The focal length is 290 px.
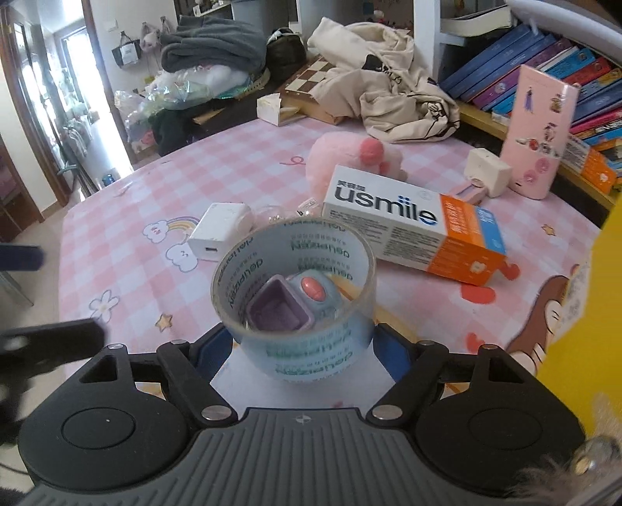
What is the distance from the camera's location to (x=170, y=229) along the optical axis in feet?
0.974

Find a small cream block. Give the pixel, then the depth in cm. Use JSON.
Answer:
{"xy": [488, 171], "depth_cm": 28.0}

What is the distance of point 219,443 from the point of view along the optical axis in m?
0.047

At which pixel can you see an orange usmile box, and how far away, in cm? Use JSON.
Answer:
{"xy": [412, 225], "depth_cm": 18.9}

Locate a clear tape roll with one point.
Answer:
[293,308]

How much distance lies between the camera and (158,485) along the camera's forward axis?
0.034m

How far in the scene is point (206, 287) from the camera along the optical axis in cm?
23.7

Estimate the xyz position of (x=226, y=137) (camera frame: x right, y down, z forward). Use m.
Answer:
(-0.124, -0.205, 0.451)

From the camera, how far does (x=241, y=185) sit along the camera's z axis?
33.9 centimetres

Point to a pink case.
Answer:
(540, 132)

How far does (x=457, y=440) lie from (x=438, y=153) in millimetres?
410

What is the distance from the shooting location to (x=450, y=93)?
0.437m

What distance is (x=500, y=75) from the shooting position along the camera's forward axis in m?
0.334

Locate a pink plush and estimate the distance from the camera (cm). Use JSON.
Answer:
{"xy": [352, 160], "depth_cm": 22.7}

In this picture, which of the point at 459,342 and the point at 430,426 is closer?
the point at 430,426

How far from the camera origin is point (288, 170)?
0.354 m

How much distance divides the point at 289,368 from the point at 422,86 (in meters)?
0.450

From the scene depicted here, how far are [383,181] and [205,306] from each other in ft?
0.570

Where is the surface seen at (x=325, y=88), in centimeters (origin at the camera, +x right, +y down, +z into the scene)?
(3.8, -25.2, 37.7)

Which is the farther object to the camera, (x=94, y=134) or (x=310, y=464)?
(x=94, y=134)

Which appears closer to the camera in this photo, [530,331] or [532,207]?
[530,331]

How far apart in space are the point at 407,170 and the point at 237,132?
296mm
